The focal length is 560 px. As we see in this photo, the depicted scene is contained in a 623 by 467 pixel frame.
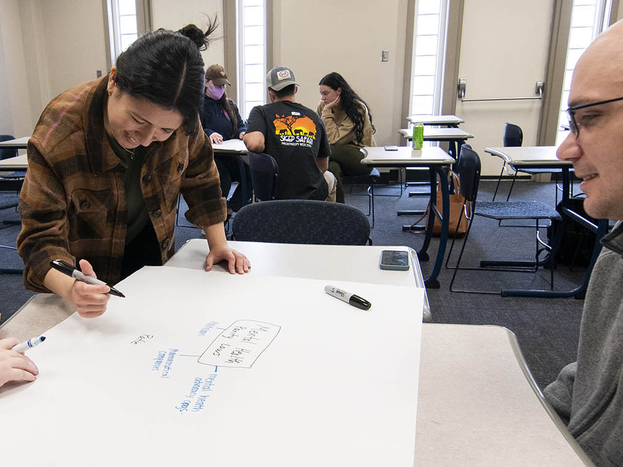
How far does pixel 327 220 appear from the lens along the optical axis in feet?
6.53

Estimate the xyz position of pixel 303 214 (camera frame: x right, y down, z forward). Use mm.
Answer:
(-35, -67, 2007)

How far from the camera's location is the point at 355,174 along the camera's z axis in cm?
469

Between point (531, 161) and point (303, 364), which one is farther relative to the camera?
point (531, 161)

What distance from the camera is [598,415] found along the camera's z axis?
0.91 meters

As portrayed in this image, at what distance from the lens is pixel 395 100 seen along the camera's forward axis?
694 cm

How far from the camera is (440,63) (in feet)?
22.8

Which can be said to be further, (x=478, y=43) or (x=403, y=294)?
(x=478, y=43)

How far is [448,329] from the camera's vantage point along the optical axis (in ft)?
3.84

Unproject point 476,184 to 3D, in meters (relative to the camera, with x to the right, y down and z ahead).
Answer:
(0.91, -0.27, 3.34)

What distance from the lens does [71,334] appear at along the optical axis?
99 centimetres

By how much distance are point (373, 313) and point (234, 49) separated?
6071 mm

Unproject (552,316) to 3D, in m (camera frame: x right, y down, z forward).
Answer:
(1.22, 0.43, 3.13)

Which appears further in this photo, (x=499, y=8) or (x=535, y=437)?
(x=499, y=8)

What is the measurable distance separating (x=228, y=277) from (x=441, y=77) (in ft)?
20.1

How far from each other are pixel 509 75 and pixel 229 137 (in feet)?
11.9

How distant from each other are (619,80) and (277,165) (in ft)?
9.12

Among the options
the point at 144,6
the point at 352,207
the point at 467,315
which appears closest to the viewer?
the point at 352,207

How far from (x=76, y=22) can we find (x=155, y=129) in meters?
6.29

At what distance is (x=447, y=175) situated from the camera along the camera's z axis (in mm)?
3846

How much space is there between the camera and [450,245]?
4381 mm

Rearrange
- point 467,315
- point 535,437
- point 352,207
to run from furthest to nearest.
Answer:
point 467,315
point 352,207
point 535,437

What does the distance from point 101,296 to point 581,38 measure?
23.4 ft
